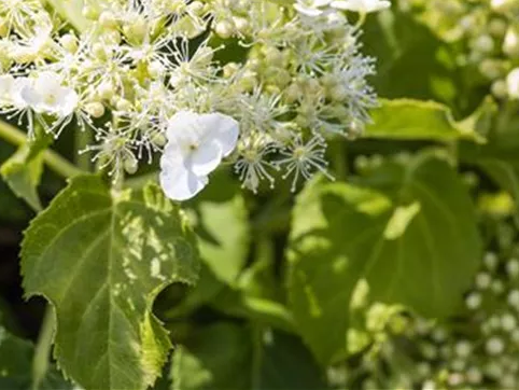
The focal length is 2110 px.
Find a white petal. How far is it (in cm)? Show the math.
Location: (363, 1)
Endpoints: (332, 3), (388, 0)
Size in the image = √((388 − 332)² + (3 − 0)²) = 56 px
Physical size ≈ 1.8 cm
Distance from the camera = focal length × physical size / size in the image = 2110 × 1.8 / 56 = 67.8 cm
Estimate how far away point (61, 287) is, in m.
0.657
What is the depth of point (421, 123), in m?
0.712
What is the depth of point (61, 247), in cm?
66.1
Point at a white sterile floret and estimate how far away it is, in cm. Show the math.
Location: (195, 151)
Endpoints: (166, 194), (219, 114)
Size in the image = √((219 − 166)² + (194 − 114)²) = 96 px
Physical size ≈ 2.8 cm
Distance from the camera = focal length × physical size / size in the image = 2110 × 2.8 / 96 = 61.5 cm
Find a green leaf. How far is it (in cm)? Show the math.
Location: (380, 247)
Endpoints: (290, 303), (466, 193)
Size in the image = √((466 − 290)² + (303 − 193)²) = 208 px
Physical size ≈ 7.2 cm
Distance from the camera = focal length × physical size / size in the image = 2110 × 7.2 / 208 = 73.0 cm
